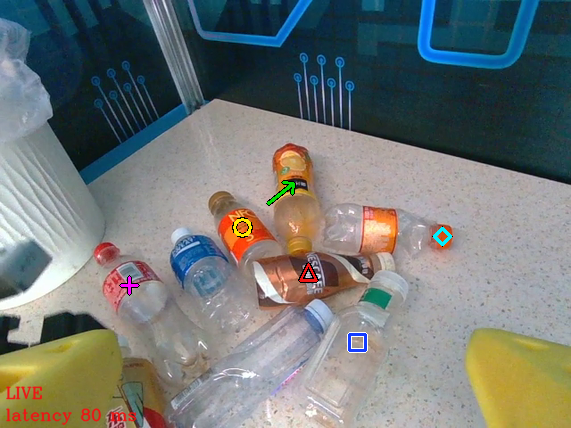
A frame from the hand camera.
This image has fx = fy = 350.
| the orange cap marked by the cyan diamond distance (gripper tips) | 37.7 centimetres |
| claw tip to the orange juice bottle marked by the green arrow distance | 39.6 centimetres |
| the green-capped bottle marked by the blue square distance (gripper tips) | 26.4 centimetres |
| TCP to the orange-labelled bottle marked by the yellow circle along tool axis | 31.7 centimetres |
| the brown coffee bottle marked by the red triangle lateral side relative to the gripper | Right |
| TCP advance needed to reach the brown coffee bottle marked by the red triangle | 24.5 centimetres |
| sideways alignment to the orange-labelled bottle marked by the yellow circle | 5.8 centimetres to the left |
